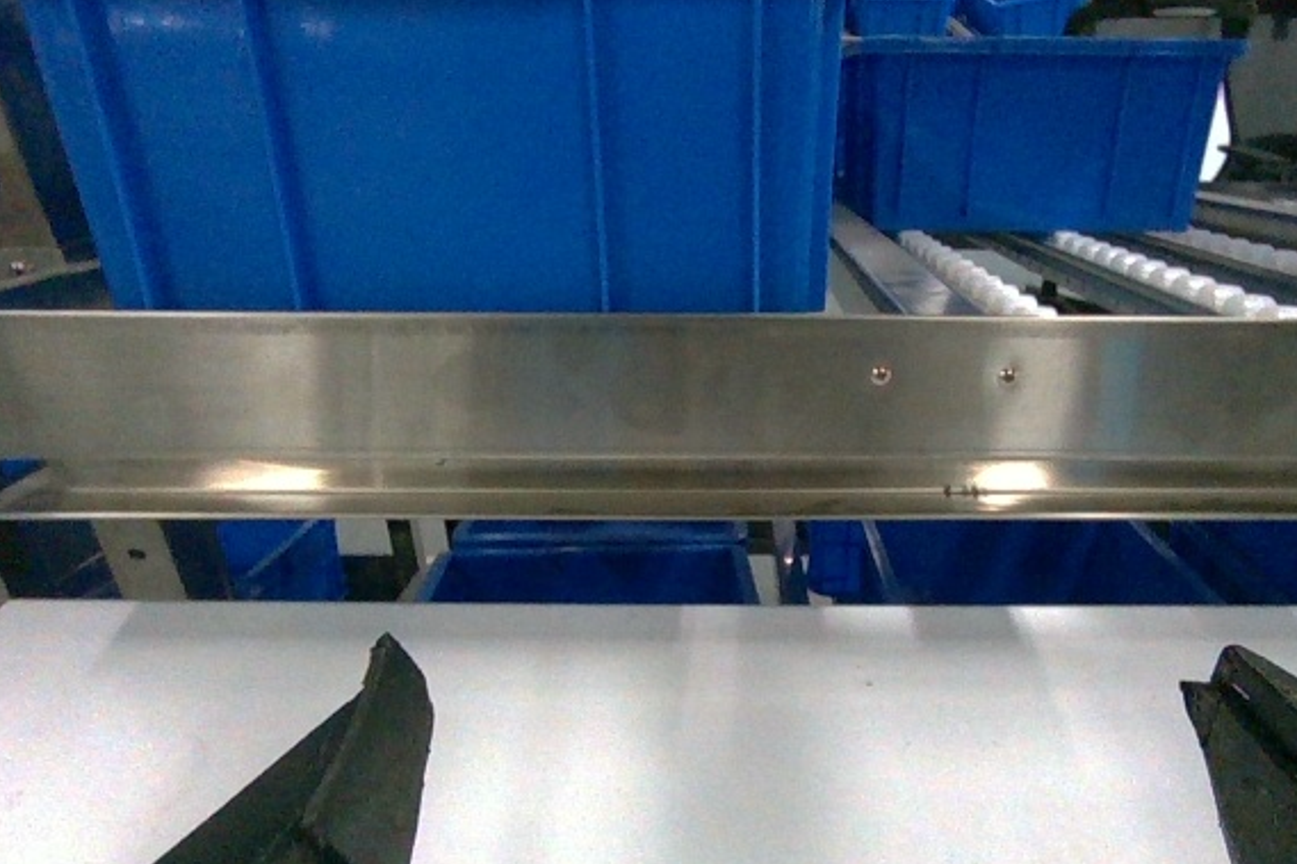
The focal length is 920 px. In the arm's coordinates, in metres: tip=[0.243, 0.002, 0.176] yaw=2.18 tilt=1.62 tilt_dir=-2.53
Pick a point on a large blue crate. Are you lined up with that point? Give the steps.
Large blue crate: pixel (445, 126)
Going straight down, the gripper lands: below the picture
Gap right in the picture ≈ -0.130 m
Gap up in the picture ≈ 0.325 m
Picture right, in the arm's axes = (cos(yaw), sin(yaw)) = (cos(2.18), sin(2.18)) = (-0.572, 0.820)
Picture up, in the arm's axes = (-sin(yaw), cos(yaw)) = (-0.820, -0.572)
Move = gap right · picture right + gap up · picture up = -0.130 · (-0.572, 0.820) + 0.325 · (-0.820, -0.572) = (-0.192, -0.292) m
Target = tip + move = (0.243, 0.002) + (-0.192, -0.292) = (0.051, -0.290) m
Length of the move = √((-0.192)² + (-0.292)²) = 0.349 m
Lined up (within 0.02 m)? 0.349 ≥ 0.02, so no
